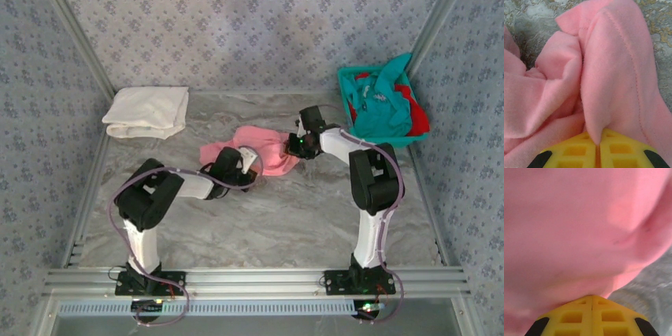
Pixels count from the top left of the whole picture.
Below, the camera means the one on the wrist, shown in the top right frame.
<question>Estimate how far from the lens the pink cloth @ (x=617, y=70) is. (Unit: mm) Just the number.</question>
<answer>77</answer>
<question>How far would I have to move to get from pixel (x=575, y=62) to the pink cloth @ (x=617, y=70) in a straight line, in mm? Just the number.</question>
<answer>28</answer>
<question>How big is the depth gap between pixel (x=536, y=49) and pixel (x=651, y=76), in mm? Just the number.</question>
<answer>67</answer>
